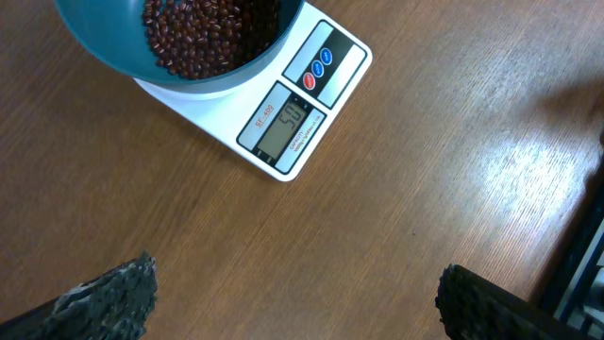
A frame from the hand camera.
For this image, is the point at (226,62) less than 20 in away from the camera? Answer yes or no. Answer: yes
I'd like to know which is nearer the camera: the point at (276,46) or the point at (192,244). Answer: Should be the point at (276,46).
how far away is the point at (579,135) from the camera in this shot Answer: About 12.3 in.
